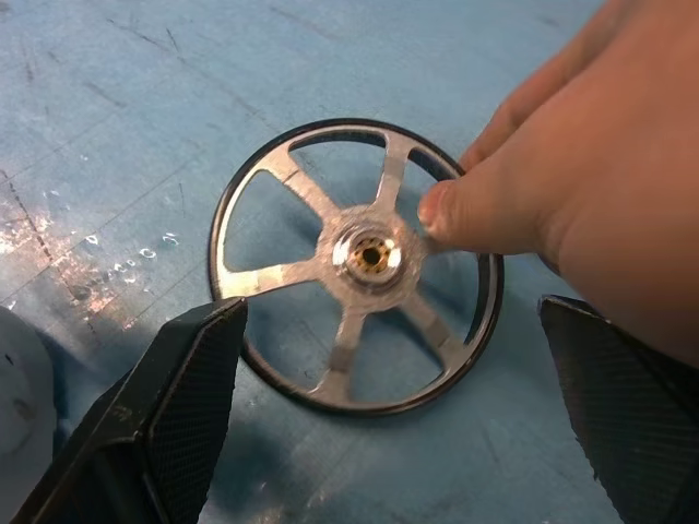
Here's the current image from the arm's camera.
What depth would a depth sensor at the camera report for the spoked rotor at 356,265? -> The distance between the camera and the spoked rotor at 356,265 comes out to 119 mm.
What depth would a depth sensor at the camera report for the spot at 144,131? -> The distance between the camera and the spot at 144,131 comes out to 169 mm.
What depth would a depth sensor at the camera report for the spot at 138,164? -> The distance between the camera and the spot at 138,164 comes out to 161 mm.
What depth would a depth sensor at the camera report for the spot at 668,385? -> The distance between the camera and the spot at 668,385 comes out to 62 mm.
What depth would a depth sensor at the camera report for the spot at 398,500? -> The distance between the camera and the spot at 398,500 comes out to 121 mm.
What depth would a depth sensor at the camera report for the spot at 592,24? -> The distance between the camera and the spot at 592,24 comes out to 88 mm.
